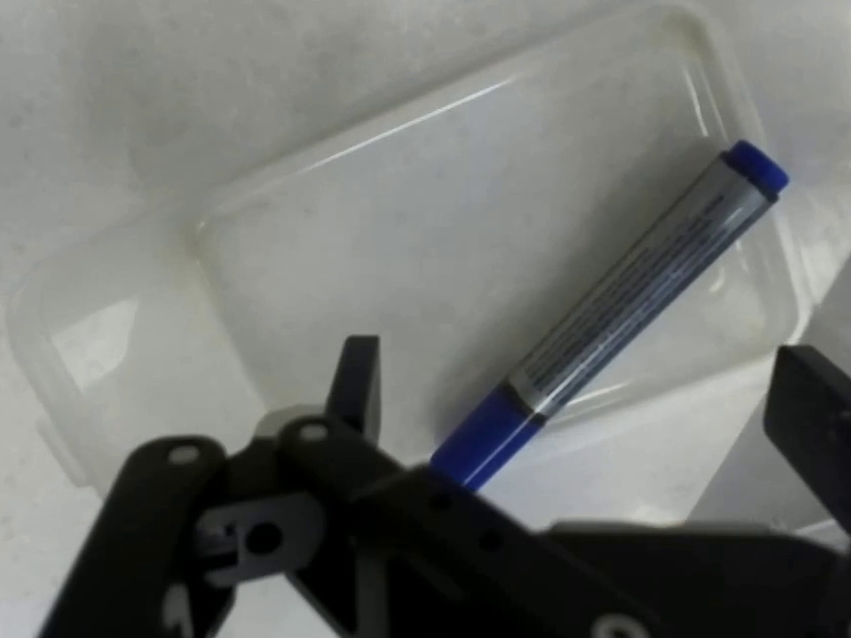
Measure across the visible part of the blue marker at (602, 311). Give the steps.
Actual size ≈ 1.8 cm
Edge pixels: (585, 295), (632, 340)
Size in pixels = √((632 − 585)² + (340 − 295)²) = 65 px
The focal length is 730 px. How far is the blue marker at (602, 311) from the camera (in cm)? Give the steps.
Distance from the camera = focal length × actual size / size in pixels = 730 × 1.8 / 65 = 20.2 cm
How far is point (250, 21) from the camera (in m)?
0.197
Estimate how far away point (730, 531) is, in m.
0.097
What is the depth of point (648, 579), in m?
0.087
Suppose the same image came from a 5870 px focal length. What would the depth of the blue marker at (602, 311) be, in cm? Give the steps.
Distance from the camera = focal length × actual size / size in pixels = 5870 × 1.8 / 65 = 162.6 cm
